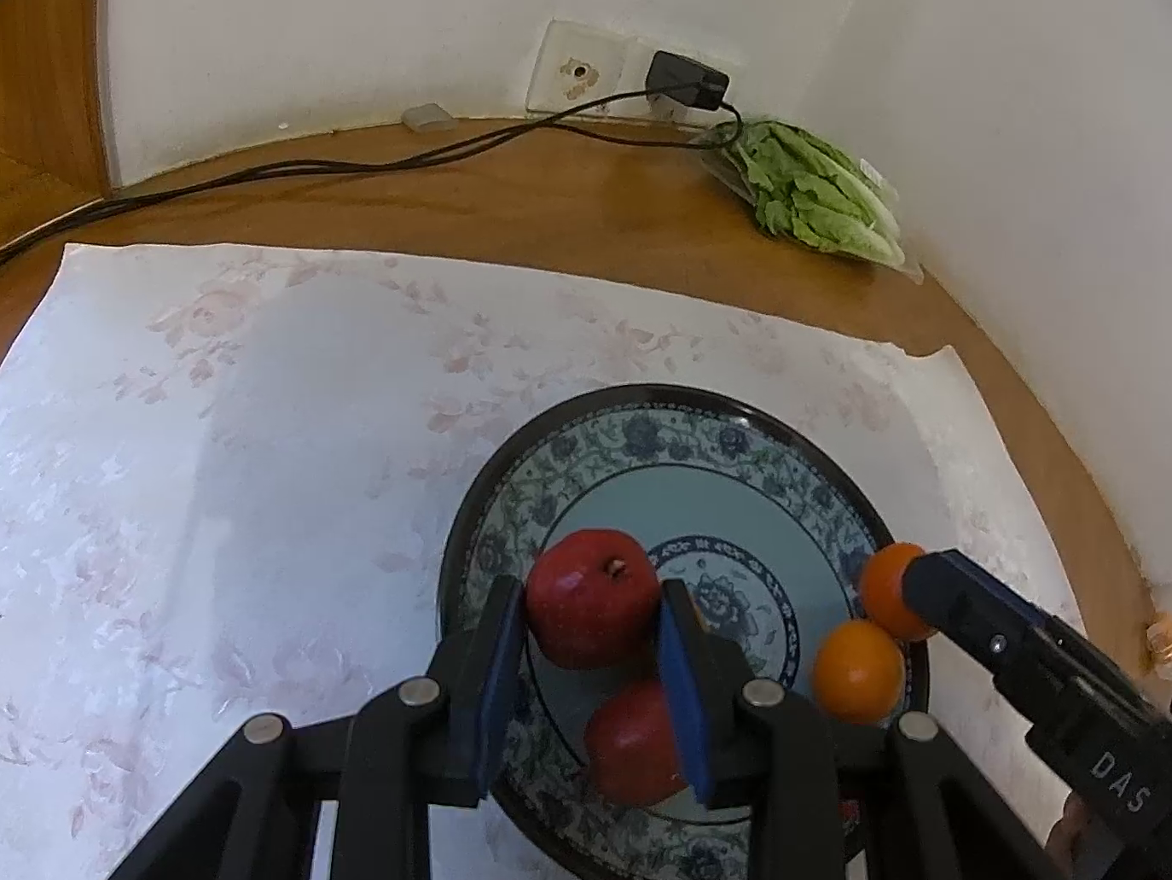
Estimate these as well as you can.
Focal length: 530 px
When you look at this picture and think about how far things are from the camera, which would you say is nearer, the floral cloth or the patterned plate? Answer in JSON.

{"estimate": "floral cloth"}

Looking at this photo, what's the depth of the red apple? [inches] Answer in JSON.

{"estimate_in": 4.2}

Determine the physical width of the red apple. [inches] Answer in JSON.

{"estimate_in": 1.2}

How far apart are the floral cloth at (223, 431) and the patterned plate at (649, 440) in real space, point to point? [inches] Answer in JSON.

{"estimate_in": 6.0}

